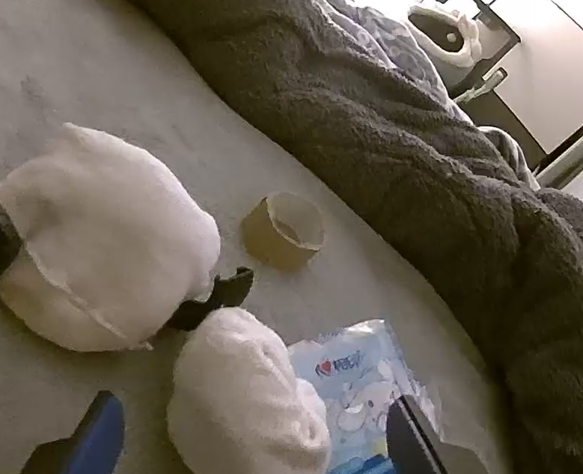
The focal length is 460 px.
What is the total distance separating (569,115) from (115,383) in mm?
2179

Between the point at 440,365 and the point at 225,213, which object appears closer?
the point at 225,213

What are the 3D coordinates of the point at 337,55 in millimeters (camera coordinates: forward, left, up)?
(414, -45, 172)

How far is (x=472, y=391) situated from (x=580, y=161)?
6.887 feet

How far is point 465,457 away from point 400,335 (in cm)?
20.7

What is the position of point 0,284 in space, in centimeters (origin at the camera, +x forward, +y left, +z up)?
(12.4, 9.1, -1.3)

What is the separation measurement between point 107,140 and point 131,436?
0.095 meters

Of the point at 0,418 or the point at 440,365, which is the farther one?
the point at 440,365

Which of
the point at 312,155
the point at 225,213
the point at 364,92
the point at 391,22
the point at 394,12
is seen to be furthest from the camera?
the point at 394,12

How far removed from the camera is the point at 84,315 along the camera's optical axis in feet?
0.413

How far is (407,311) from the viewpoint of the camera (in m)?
0.314

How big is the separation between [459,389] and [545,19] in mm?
2200

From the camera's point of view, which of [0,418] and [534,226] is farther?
[534,226]

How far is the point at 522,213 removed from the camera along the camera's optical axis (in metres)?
0.359

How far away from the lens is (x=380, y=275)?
319 mm

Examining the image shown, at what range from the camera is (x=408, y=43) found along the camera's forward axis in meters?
1.220

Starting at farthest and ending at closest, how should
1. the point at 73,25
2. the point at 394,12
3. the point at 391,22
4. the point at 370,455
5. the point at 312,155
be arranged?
the point at 394,12 > the point at 391,22 > the point at 312,155 > the point at 73,25 > the point at 370,455

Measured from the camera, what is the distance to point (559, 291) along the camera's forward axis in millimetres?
302

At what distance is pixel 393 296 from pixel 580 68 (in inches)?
81.28

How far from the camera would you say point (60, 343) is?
0.424 feet

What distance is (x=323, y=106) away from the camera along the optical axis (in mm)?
346

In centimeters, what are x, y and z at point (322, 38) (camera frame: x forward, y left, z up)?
(39.8, -3.1, 18.4)

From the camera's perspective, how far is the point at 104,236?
126 mm
